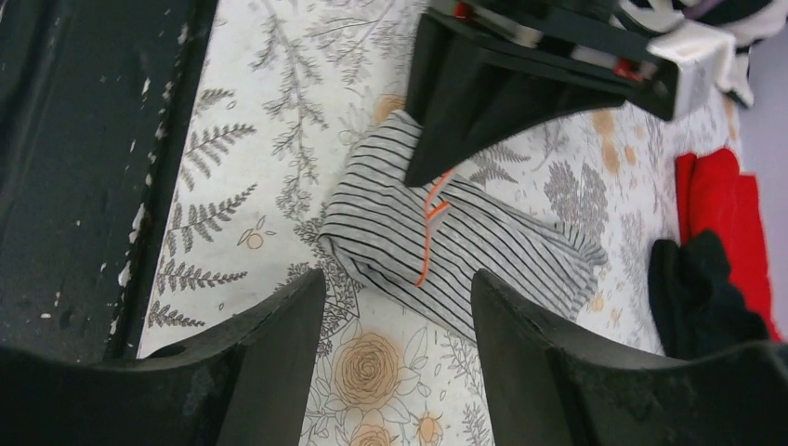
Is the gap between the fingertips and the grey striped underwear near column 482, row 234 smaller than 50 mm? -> no
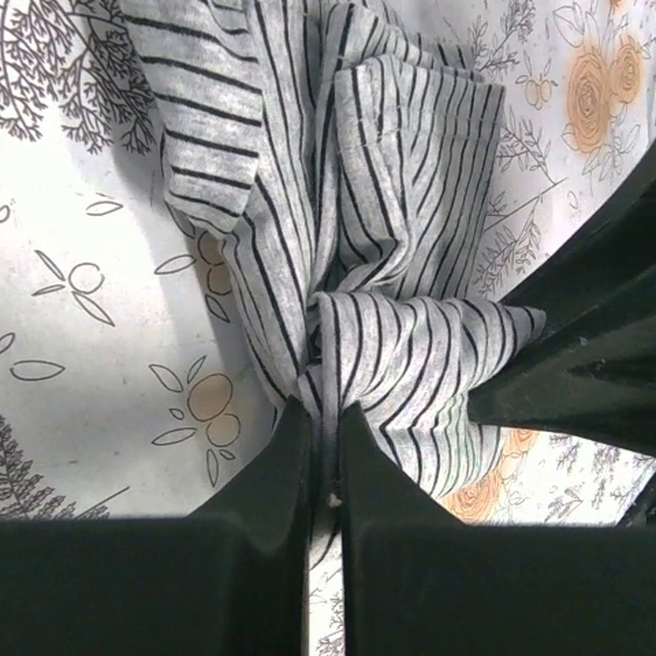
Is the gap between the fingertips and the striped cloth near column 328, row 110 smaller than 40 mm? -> no
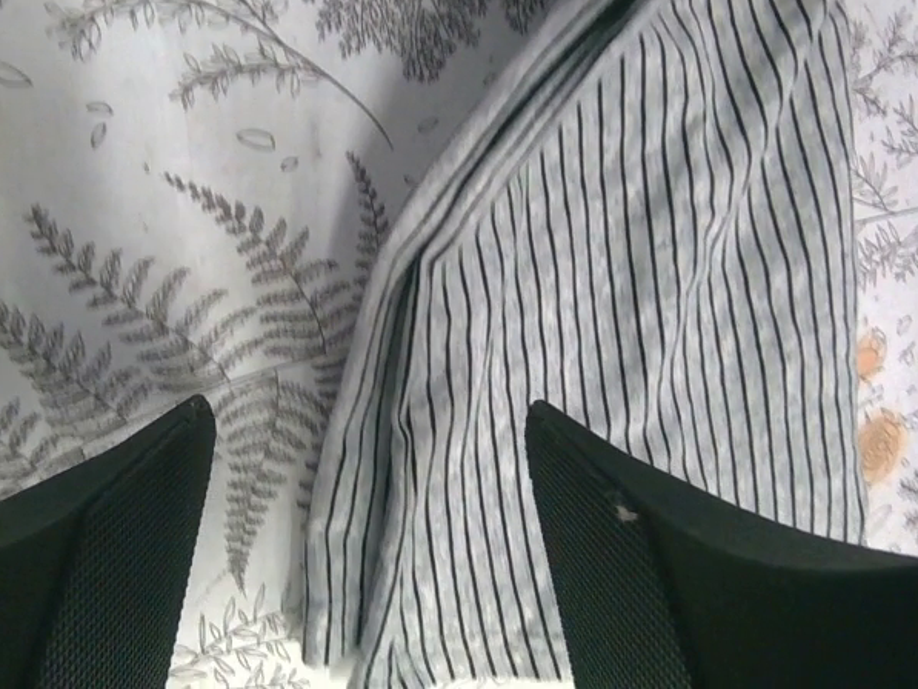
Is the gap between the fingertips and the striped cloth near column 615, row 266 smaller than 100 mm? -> yes
